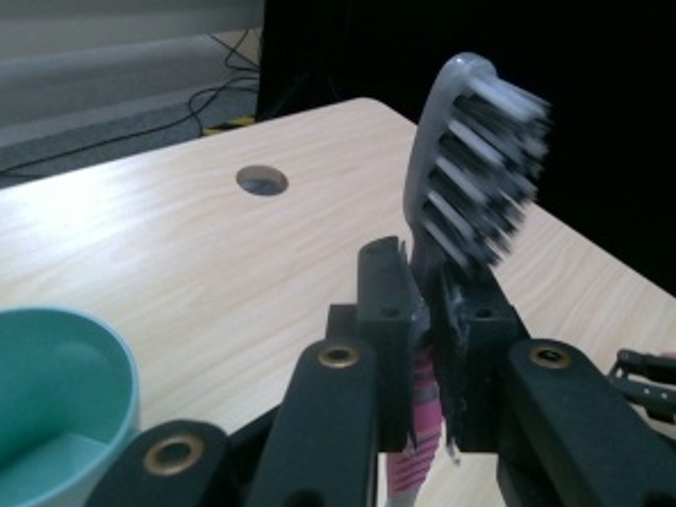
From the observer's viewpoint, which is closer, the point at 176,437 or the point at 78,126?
the point at 176,437

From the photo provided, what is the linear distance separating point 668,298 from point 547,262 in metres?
0.14

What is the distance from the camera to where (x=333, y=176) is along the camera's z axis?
509 millimetres

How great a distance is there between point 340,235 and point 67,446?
25.7cm

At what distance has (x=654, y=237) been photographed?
925 millimetres

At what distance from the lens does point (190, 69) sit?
1.93 m

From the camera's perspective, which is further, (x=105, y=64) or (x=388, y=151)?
(x=105, y=64)

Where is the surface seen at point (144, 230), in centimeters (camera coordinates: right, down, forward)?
(-15.1, -1.8, 39.9)

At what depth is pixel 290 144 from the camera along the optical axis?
0.54 m

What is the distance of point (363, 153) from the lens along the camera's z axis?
1.815ft

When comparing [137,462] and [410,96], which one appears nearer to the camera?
[137,462]

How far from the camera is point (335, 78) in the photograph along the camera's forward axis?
4.867 ft

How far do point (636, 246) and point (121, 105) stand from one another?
1.57 m

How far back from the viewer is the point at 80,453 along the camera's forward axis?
0.870 feet

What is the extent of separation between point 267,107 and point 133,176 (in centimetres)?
113.6

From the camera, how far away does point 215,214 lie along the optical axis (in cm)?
42.9

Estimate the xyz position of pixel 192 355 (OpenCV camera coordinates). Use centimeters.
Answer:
(-9.4, 6.6, 32.7)
